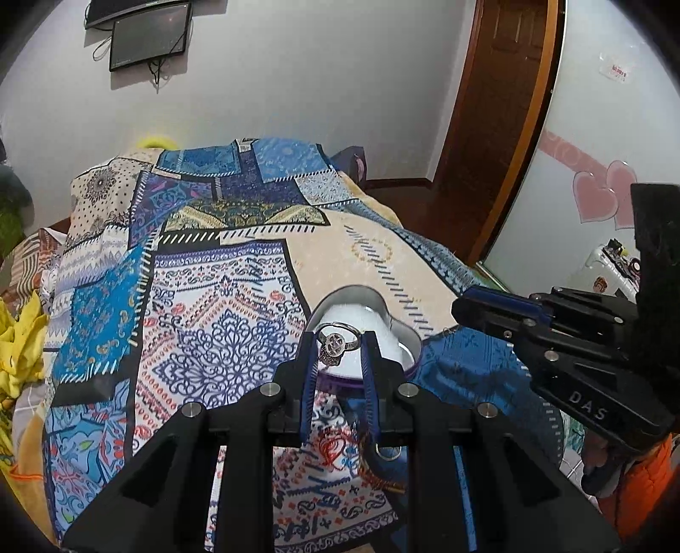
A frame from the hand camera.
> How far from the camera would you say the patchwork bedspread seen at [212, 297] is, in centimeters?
approx. 24cm
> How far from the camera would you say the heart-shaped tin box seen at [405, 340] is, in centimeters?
approx. 21cm
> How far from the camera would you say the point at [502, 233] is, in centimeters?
approx. 107cm
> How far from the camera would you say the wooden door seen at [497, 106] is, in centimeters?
approx. 129cm
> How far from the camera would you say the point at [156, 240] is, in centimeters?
approx. 27cm
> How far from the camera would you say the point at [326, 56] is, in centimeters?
approx. 109cm
